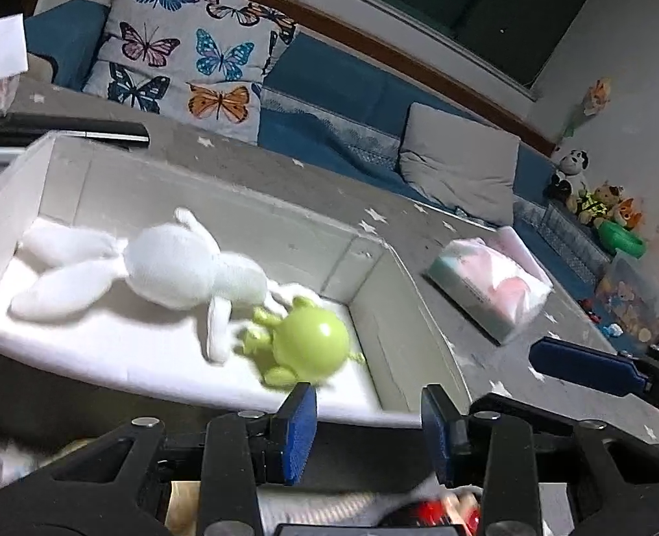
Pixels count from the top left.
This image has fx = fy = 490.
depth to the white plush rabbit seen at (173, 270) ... 273 millimeters
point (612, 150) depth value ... 2274 millimeters
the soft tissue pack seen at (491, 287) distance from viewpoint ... 489 millimeters
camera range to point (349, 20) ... 2294 millimeters
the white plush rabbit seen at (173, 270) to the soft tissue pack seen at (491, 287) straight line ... 340 millimeters
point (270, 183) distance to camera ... 559 millimeters
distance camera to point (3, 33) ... 319 millimeters
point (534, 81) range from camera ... 2913 millimeters
